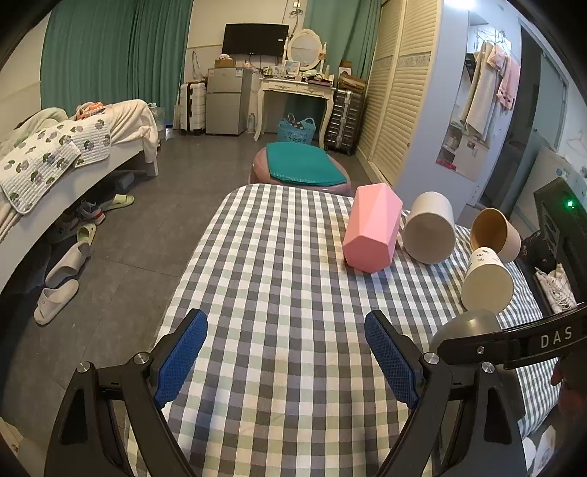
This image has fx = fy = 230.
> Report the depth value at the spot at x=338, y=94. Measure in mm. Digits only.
1780
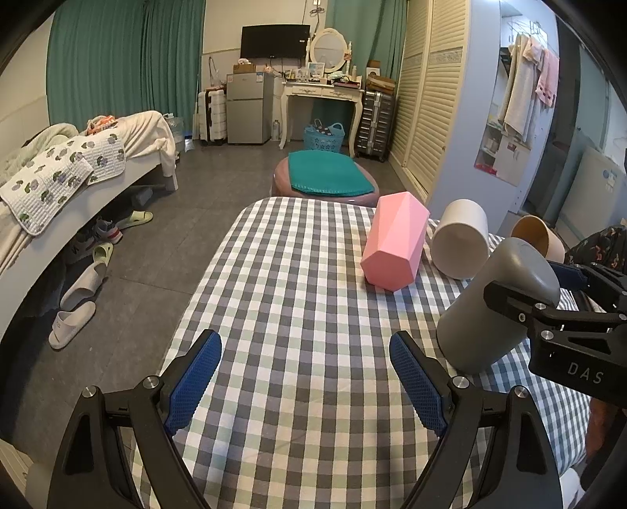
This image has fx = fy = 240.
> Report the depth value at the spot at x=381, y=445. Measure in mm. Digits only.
120
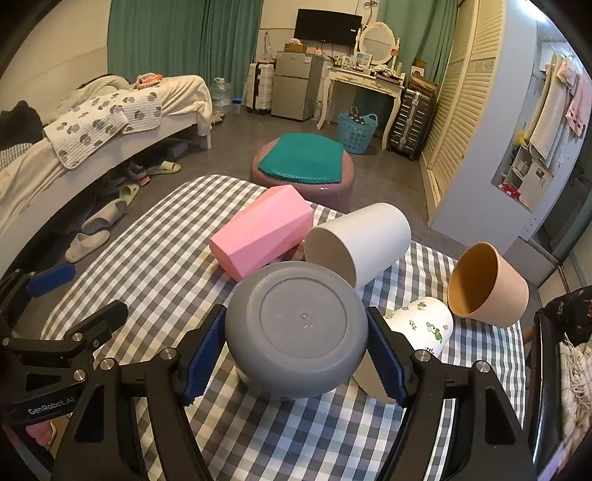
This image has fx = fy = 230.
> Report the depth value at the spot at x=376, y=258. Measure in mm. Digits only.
192
